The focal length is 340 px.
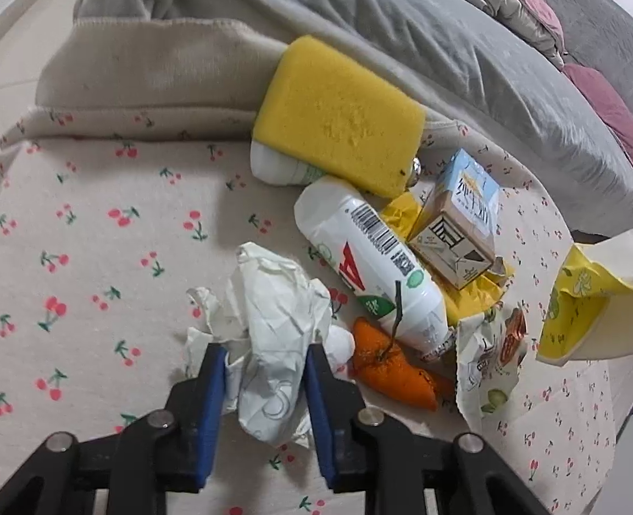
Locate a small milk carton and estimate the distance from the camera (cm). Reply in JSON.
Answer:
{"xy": [460, 222], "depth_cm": 18.3}

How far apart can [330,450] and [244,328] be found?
0.057 metres

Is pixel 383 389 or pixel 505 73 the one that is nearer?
pixel 383 389

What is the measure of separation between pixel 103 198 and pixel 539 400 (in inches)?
13.76

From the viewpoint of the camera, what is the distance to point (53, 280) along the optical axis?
13.1 cm

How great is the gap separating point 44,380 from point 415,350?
0.191 meters

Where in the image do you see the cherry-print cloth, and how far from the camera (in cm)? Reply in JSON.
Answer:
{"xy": [86, 233], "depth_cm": 14.8}

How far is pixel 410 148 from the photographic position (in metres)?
0.180

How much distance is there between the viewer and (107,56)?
13.0 cm

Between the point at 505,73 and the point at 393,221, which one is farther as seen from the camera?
the point at 505,73

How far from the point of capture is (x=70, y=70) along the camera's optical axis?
0.131 m

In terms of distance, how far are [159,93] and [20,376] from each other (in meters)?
0.164

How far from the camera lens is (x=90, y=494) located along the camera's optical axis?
0.052 metres

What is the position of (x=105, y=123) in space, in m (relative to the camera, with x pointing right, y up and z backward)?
(-0.122, 0.082, -0.161)

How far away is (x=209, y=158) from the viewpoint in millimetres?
196

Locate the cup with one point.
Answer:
(608,305)

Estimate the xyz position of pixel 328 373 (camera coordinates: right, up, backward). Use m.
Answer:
(0.004, -0.035, -0.099)

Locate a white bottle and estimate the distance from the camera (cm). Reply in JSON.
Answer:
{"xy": [372, 266], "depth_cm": 16.8}

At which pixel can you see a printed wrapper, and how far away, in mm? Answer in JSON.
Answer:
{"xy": [490, 371], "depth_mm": 186}

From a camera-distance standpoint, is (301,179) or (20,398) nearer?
(20,398)

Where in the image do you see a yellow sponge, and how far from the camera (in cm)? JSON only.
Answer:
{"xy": [339, 115], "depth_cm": 15.7}

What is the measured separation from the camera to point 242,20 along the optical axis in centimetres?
15.0

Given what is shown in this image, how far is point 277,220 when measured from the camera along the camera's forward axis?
19.8 centimetres
